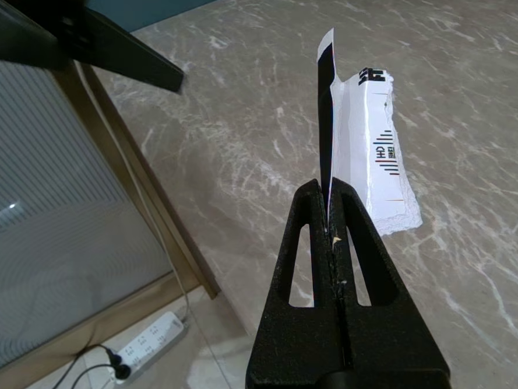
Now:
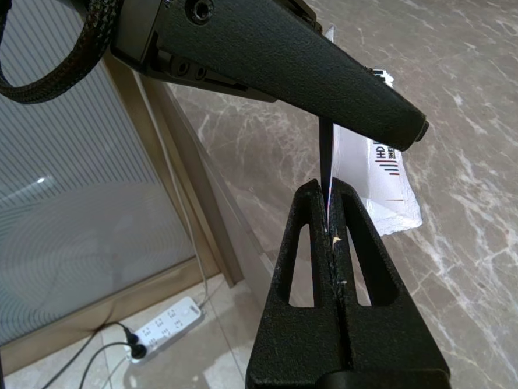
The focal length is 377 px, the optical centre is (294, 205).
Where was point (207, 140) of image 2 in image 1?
[150, 154]
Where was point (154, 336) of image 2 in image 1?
[138, 355]
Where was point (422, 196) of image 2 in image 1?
hidden
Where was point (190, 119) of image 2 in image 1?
[134, 135]
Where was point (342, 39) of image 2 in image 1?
[283, 46]
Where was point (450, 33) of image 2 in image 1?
[386, 33]
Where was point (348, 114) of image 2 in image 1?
moved
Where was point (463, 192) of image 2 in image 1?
hidden
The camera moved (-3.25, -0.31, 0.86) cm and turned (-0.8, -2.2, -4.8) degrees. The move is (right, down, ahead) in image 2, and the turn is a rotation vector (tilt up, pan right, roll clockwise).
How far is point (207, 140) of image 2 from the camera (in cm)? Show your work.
Same point in image 1: (150, 154)
Lens distortion: small
Without the rotation = (150, 154) rotated by (0.8, 2.2, 4.8) degrees = (171, 138)
Disparity in x = 171 - 207 = -36 px
Pixels from centre = 171 - 294 = -123 px
Depth = (focal length × move right - pixels from centre × move ahead) / disparity = (377 × (-3.25) - (-123) × 0.86) / (-36) = (-1225.25 - (-105.78)) / (-36) = -1119.47 / (-36) = 31.1 cm
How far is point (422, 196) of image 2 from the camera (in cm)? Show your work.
Same point in image 1: hidden, so can't triangulate
Depth ≈ 25.2 cm
